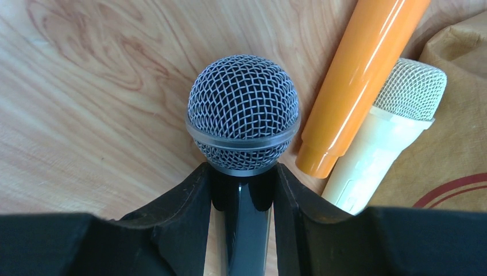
Vertical direction in the photo, the microphone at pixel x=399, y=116 to the orange cylinder: up.
In image terms, the vertical direction the orange cylinder must move to reach the brown paper bag at pixel x=435, y=178 is down.
The orange cylinder is, relative to the gripper in this image, on the right.
The direction the brown paper bag at pixel x=435, y=178 must move sideways to be horizontally centred in the image is left.
